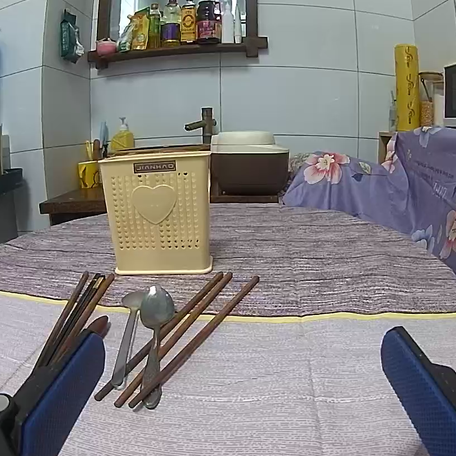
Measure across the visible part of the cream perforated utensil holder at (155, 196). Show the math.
Real size ≈ 13.3 cm
Edges: (107, 214), (209, 211)
Size in pixels = √((209 - 107)² + (214 - 211)²) = 102 px
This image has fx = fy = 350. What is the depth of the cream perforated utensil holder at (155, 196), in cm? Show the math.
Distance from the camera = focal length × real size / size in pixels = 350 × 13.3 / 102 = 45.6 cm
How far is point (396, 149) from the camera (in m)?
1.185
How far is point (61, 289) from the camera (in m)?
0.398
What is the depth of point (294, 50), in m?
1.313
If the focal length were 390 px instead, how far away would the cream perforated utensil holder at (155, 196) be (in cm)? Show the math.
Distance from the camera = focal length × real size / size in pixels = 390 × 13.3 / 102 = 50.9 cm
